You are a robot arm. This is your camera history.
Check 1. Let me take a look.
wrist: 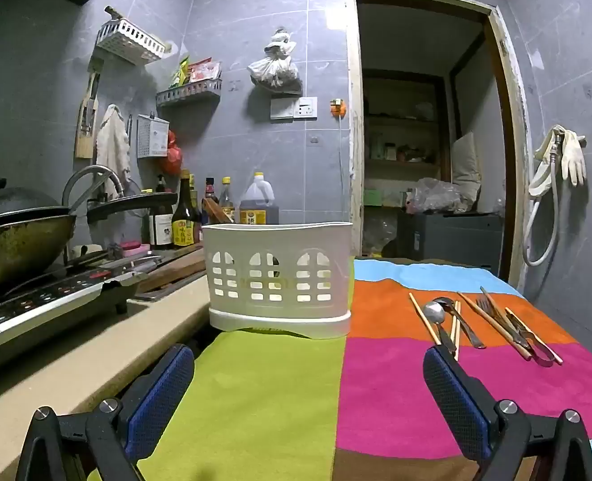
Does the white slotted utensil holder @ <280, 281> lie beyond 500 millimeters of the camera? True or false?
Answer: False
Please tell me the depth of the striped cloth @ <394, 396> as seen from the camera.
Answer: 187 millimeters
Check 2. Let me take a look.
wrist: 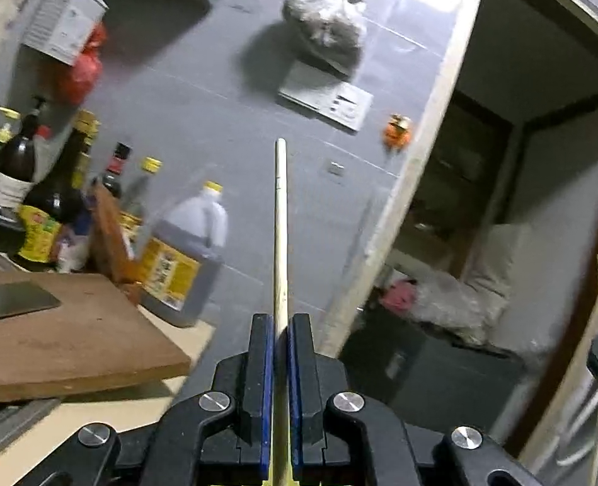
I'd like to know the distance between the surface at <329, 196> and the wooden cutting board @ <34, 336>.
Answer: 563 millimeters
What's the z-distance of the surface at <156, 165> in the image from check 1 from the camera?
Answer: 963 millimeters
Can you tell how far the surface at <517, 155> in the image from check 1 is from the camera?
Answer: 824 millimeters
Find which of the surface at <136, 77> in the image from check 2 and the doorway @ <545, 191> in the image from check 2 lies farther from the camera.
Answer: The doorway @ <545, 191> in the image from check 2
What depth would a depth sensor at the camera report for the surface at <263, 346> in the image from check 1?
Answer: 275 millimeters
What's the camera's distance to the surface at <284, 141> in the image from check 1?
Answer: 958 millimeters
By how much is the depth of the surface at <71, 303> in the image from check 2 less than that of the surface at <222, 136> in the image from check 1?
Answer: 577 millimeters
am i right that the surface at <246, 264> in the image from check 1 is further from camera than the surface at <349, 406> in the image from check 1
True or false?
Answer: True
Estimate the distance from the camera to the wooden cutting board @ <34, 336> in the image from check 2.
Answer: 319 millimeters
